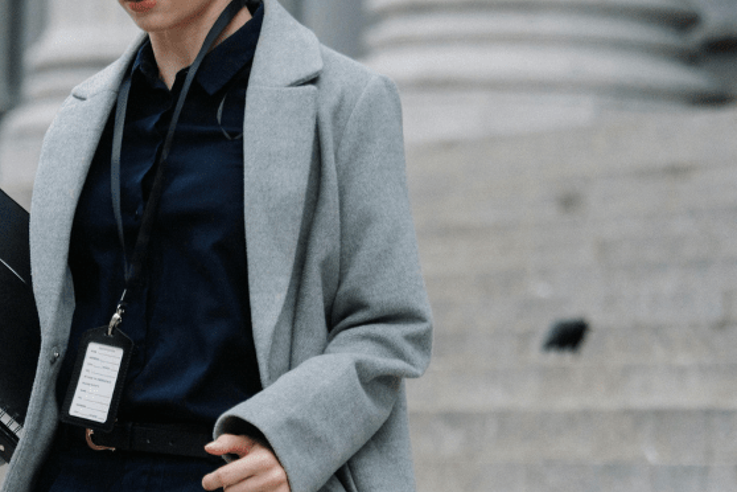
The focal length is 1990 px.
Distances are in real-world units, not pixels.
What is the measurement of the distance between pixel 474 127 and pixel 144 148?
7.96 m

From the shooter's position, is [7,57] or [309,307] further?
[7,57]

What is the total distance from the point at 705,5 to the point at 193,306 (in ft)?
34.7

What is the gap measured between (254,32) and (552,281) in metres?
4.75

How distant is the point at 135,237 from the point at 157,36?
0.80 ft

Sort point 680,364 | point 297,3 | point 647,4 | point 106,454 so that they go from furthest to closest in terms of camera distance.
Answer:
point 297,3, point 647,4, point 680,364, point 106,454

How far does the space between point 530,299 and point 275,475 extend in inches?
191

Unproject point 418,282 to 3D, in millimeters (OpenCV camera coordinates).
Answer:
(56, 41, 2258)

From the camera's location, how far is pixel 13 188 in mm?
11515

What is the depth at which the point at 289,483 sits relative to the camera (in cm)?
204

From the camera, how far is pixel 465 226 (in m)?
7.97

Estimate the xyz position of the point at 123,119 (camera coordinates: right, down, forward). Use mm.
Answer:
(-281, -145, 2274)

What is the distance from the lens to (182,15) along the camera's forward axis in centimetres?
223

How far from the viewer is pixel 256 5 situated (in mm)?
2354

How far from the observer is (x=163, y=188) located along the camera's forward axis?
2204mm

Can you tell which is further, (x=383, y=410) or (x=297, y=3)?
(x=297, y=3)

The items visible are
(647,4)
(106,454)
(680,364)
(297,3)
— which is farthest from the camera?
(297,3)

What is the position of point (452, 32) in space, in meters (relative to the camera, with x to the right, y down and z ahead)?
(0.43, -1.10, 10.33)

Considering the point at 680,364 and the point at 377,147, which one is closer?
the point at 377,147

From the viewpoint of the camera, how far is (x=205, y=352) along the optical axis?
2168 mm

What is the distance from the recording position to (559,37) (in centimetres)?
1020

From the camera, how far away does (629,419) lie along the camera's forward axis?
17.7 feet

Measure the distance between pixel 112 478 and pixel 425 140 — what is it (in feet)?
25.9
